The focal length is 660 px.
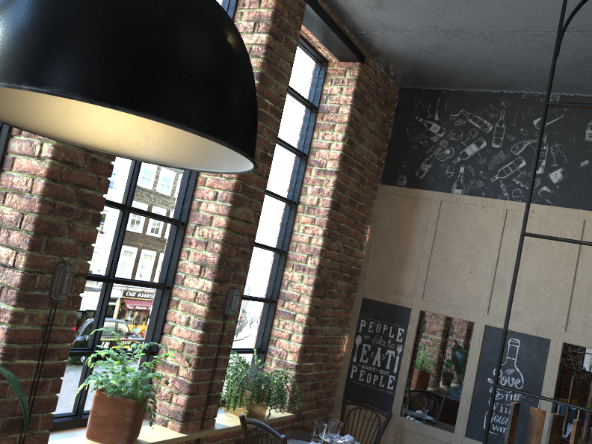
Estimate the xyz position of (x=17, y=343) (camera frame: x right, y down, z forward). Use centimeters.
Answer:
(-97, 42, 223)

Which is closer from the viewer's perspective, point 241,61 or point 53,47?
point 53,47

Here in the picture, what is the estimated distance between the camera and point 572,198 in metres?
4.59

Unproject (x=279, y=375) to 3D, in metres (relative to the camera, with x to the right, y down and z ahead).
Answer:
(-0.11, 1.02, 4.39)

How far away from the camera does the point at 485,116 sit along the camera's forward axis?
493 centimetres

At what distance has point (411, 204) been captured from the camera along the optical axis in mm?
5034

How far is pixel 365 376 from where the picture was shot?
497cm

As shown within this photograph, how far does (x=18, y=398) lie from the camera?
2085 millimetres

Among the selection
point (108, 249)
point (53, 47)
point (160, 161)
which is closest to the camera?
point (53, 47)

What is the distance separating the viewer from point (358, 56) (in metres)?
4.45

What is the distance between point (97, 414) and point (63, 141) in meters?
1.83

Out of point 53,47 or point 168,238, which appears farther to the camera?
point 168,238

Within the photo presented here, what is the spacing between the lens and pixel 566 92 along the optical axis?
185 inches

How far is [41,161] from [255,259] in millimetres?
2114

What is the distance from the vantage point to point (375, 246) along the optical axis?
16.7 feet

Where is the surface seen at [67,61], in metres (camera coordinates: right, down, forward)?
(-0.31, -0.22, 0.86)

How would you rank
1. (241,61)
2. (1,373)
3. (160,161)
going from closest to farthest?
(241,61), (160,161), (1,373)

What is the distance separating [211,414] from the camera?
11.4 ft

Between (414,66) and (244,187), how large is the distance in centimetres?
196

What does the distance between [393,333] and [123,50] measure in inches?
169

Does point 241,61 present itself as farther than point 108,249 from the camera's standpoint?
No

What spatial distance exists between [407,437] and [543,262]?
1533 millimetres

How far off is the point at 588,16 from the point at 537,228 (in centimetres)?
157
